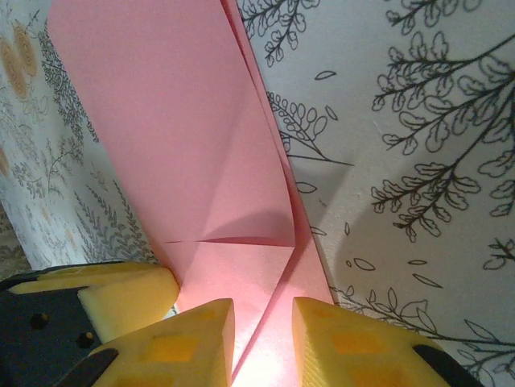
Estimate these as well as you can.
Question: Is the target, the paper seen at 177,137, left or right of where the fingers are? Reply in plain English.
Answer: The paper seen at 177,137? left.

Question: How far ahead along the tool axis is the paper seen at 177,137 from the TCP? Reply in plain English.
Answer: It's 3.8 centimetres.

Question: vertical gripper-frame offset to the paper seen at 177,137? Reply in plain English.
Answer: Moving 4.3 centimetres up aligns it.

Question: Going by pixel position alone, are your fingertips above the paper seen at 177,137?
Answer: No.

